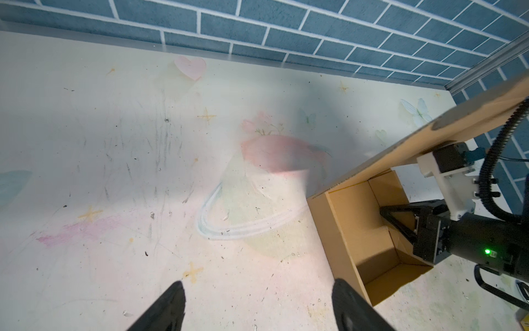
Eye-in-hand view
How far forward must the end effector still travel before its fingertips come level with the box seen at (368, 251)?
173 millimeters

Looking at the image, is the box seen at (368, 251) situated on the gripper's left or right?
Right

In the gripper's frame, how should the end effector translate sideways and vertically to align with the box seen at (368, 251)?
196 millimeters to the right, then 158 millimeters down

